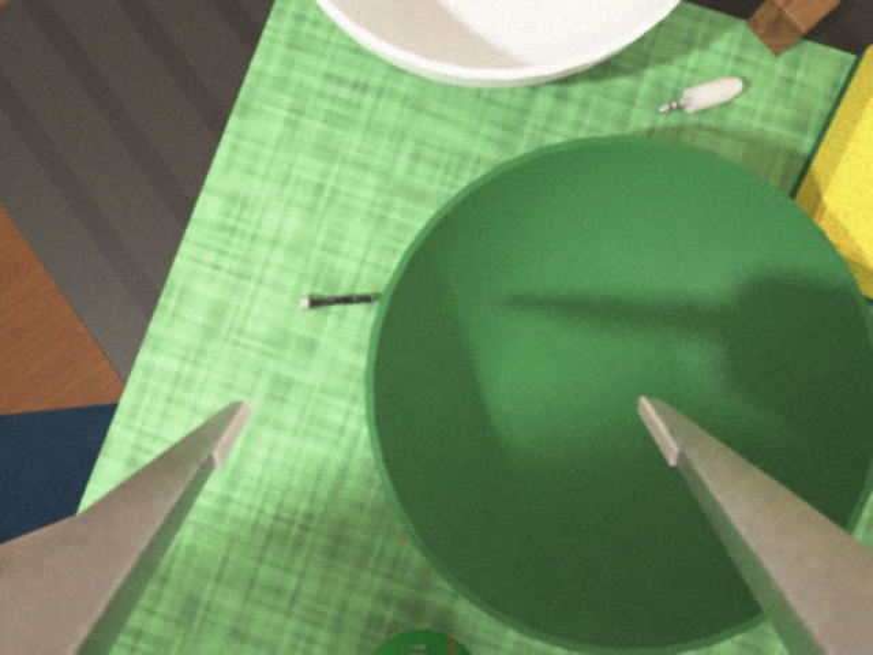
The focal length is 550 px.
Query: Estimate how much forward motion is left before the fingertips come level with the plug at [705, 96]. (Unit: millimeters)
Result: Roughly 135 millimeters.
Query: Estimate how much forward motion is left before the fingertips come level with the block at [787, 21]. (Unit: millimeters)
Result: Roughly 141 millimeters.
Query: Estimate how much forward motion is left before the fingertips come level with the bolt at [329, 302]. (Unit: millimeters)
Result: Roughly 99 millimeters.
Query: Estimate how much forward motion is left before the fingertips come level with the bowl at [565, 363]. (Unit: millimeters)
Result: Roughly 86 millimeters.
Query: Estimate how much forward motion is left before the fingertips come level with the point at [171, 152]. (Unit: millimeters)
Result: Roughly 138 millimeters.
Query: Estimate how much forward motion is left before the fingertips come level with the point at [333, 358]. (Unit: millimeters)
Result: Roughly 91 millimeters.
